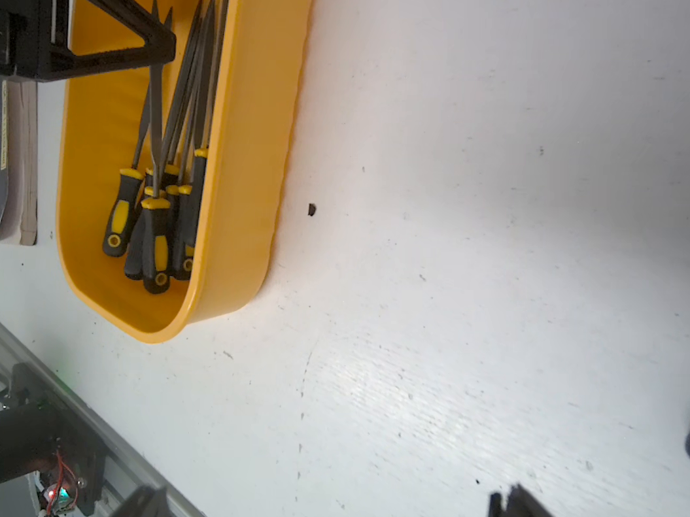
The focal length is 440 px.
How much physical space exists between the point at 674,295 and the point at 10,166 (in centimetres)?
56.9

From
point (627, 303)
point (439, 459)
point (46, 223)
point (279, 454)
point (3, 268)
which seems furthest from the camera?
point (3, 268)

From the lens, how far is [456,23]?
0.670 ft

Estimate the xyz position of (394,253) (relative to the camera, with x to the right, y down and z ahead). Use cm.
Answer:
(2.4, -0.2, 22.3)

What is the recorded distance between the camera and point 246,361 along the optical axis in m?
0.28

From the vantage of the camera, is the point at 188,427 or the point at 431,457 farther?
the point at 188,427

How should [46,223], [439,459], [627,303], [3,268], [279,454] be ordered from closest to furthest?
[627,303]
[439,459]
[279,454]
[46,223]
[3,268]

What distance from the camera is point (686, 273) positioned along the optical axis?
0.16 m

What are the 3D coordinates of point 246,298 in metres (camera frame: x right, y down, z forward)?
(-0.059, 0.022, 0.258)

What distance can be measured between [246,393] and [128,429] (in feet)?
0.51

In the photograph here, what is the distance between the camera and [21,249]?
47.7 cm

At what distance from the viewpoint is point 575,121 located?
18.0 cm

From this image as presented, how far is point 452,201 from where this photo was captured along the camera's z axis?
0.678 ft

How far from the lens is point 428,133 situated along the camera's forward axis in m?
0.21

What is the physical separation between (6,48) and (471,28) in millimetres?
208

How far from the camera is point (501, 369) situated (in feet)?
0.64

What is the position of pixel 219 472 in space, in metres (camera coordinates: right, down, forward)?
(-0.088, 0.139, 0.299)

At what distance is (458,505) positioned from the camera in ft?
0.68

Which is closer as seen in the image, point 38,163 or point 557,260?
point 557,260

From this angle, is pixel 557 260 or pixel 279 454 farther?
pixel 279 454

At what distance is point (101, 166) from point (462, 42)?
24.7 cm

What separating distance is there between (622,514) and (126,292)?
0.28 m
